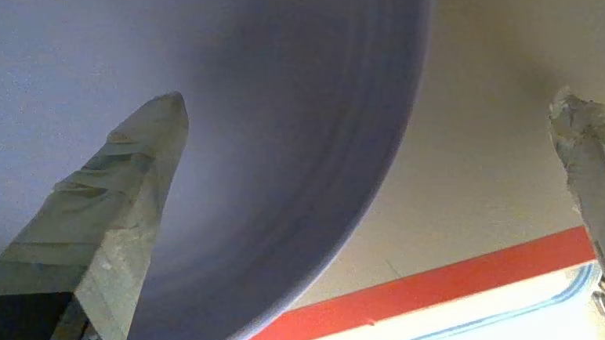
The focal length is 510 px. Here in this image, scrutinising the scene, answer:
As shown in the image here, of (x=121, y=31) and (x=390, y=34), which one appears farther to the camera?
(x=121, y=31)

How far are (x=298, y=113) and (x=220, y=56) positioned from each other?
32 millimetres

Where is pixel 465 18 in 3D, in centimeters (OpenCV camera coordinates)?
(4.8, -4.5, 14.3)

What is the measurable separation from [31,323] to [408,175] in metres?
0.10

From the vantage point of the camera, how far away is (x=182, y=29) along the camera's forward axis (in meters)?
0.16

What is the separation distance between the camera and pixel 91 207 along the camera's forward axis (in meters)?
0.09

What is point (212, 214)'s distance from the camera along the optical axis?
0.15m

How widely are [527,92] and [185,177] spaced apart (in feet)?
0.34

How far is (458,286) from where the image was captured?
13.4 centimetres

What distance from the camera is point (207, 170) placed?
15.1 centimetres

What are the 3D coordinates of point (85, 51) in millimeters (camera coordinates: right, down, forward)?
(-70, -38, 164)

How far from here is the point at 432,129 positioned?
0.473 ft

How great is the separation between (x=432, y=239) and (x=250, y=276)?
50mm

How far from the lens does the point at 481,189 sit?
138 mm

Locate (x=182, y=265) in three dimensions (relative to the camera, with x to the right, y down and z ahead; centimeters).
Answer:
(-3.3, 2.7, 14.6)

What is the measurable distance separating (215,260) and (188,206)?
18 mm

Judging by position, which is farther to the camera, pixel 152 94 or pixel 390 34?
pixel 152 94

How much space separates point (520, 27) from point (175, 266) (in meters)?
0.12

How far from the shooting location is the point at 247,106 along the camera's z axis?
0.15m

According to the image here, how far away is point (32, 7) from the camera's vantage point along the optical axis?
0.17 metres
